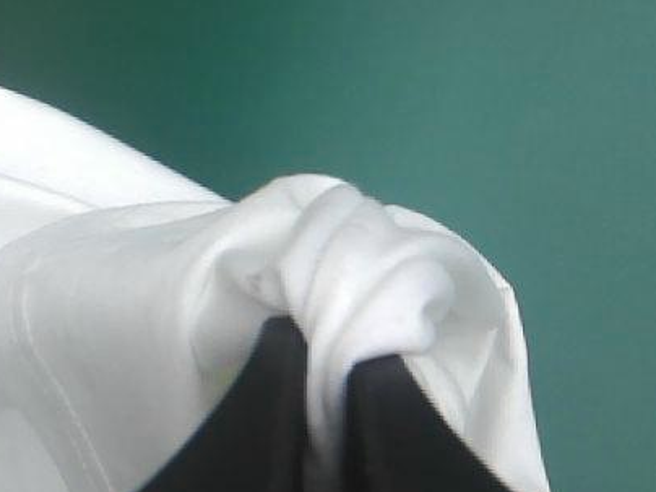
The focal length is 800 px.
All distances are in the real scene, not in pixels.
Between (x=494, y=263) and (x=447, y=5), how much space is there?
12.6 centimetres

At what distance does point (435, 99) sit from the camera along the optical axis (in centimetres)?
36.4

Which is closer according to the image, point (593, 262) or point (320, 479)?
point (320, 479)

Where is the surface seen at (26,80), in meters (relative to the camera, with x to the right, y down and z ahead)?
(-0.145, -0.080, 0.380)

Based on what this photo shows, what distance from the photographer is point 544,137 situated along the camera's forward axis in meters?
0.356

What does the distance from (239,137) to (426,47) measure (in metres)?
0.097

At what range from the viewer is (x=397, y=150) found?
14.17 inches

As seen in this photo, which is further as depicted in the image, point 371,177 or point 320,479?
point 371,177

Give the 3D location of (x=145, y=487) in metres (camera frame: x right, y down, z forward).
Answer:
(-0.017, 0.022, 0.077)

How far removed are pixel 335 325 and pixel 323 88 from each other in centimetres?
27.3

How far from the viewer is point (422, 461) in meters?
0.083

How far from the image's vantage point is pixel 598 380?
0.332 metres

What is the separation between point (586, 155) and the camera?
0.353 metres

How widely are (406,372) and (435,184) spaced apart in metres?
0.258

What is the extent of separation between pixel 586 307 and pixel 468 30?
5.37 inches

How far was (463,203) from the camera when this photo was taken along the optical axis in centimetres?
35.2

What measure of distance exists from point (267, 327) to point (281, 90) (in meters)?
0.268

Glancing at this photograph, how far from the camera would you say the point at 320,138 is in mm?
364

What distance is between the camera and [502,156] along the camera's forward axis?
0.355 meters

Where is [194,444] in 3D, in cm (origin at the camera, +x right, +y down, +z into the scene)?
(-1.4, 2.0, 8.6)

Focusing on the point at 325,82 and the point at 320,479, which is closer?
the point at 320,479
